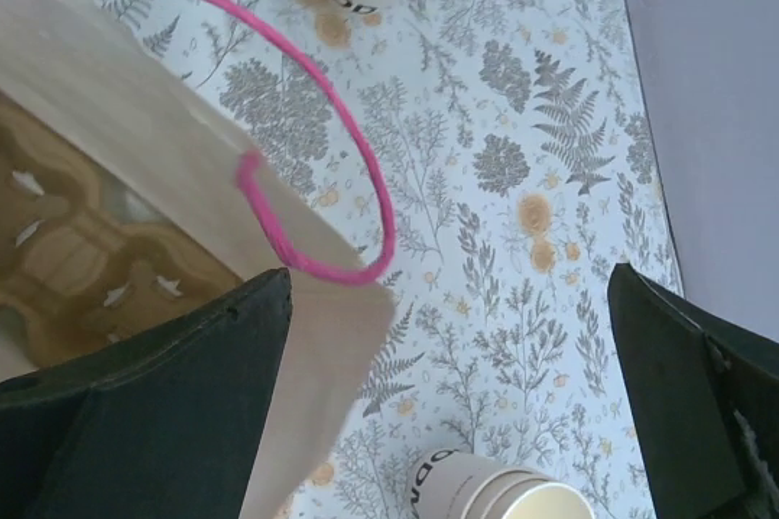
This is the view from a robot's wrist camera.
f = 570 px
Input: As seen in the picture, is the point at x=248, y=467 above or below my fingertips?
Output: Below.
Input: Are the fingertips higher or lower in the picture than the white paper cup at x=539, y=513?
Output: Higher.
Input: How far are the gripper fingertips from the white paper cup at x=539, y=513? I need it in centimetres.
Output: 27.7 centimetres.
